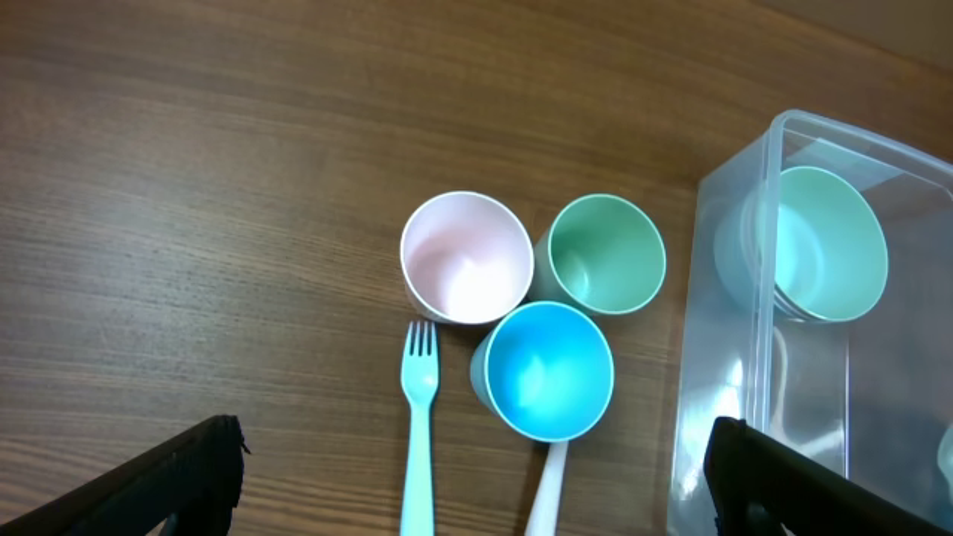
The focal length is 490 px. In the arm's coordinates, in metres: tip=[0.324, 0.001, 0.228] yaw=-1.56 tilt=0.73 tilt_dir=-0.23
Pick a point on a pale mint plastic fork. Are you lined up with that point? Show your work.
Pale mint plastic fork: at (422, 367)
Spot straight below the gripper: (398, 406)
Gap right in the image ≈ 0.014 m
Gap up in the image ≈ 0.026 m
Image right, in the arm's axes = (cos(yaw), sin(yaw)) = (cos(-1.56), sin(-1.56)) = (0.011, -1.000)
Image up, in the arm's axes = (-sin(yaw), cos(yaw)) = (1.000, 0.011)
Move = gap right × image right + gap up × image up = 0.014 × (0.011, -1.000) + 0.026 × (1.000, 0.011) = (0.026, -0.014) m
New position = tip + move = (0.324, 0.001) + (0.026, -0.014) = (0.350, -0.013) m
Length of the move = √(0.026² + (-0.014)²) = 0.030 m
Lined up (within 0.02 m)? 0.030 ≥ 0.02, so no
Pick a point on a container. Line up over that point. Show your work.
Container: at (839, 386)
Spot straight below the gripper: (398, 406)
Gap right in the image ≈ 0.372 m
Gap up in the image ≈ 0.017 m
Image right, in the arm's axes = (cos(yaw), sin(yaw)) = (cos(-1.56), sin(-1.56)) = (0.011, -1.000)
Image up, in the arm's axes = (-sin(yaw), cos(yaw)) = (1.000, 0.011)
Move = gap right × image right + gap up × image up = 0.372 × (0.011, -1.000) + 0.017 × (1.000, 0.011) = (0.021, -0.372) m
New position = tip + move = (0.324, 0.001) + (0.021, -0.372) = (0.345, -0.371) m
Length of the move = √(0.021² + (-0.372)²) = 0.373 m
Lined up before moving (within 0.02 m)? 0.373 ≥ 0.02, so no
